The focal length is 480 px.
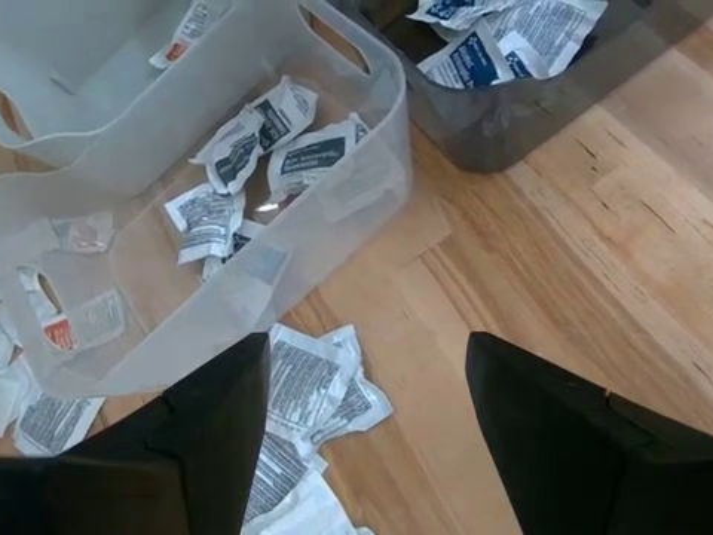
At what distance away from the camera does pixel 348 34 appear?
0.203 m

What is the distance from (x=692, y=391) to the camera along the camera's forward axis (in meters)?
0.196

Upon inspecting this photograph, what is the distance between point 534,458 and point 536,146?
7.59 inches

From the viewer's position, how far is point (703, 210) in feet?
0.707

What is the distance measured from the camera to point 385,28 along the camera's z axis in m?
0.289

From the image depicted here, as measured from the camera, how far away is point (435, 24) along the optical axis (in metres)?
0.268

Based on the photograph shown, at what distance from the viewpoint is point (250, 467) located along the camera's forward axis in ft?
0.289

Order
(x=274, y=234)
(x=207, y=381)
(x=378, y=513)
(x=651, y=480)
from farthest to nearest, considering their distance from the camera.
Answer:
(x=378, y=513)
(x=274, y=234)
(x=207, y=381)
(x=651, y=480)

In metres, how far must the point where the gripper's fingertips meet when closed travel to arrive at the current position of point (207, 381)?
0.043

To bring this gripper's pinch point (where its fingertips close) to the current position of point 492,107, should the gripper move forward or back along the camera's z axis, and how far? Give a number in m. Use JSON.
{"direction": "forward", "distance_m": 0.078}

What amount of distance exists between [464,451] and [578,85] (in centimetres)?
16.4

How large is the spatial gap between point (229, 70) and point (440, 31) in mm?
121

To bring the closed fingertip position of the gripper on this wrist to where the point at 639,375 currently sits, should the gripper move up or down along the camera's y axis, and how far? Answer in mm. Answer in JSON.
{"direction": "down", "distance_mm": 26}

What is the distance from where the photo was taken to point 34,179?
0.246m

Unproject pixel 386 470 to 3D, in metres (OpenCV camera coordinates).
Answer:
(0.013, 0.091, 0.217)

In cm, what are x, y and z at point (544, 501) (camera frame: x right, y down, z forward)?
(3.0, 3.7, 7.7)

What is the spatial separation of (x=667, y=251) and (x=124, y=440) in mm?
227

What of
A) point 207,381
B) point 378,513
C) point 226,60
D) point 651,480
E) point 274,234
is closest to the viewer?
point 651,480

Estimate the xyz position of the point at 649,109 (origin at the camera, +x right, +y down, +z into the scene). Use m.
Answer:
(0.139, -0.075, 0.235)

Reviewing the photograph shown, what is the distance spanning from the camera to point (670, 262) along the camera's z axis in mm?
213

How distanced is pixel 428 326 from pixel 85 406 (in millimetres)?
201

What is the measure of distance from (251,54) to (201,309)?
164 mm

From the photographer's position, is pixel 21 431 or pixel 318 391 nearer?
pixel 318 391

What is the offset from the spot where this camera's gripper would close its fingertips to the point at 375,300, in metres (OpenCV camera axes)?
(0.004, -0.002, 0.134)

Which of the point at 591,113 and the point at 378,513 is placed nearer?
the point at 378,513

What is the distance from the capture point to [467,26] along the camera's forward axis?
256 millimetres

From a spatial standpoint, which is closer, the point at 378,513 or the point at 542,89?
the point at 542,89
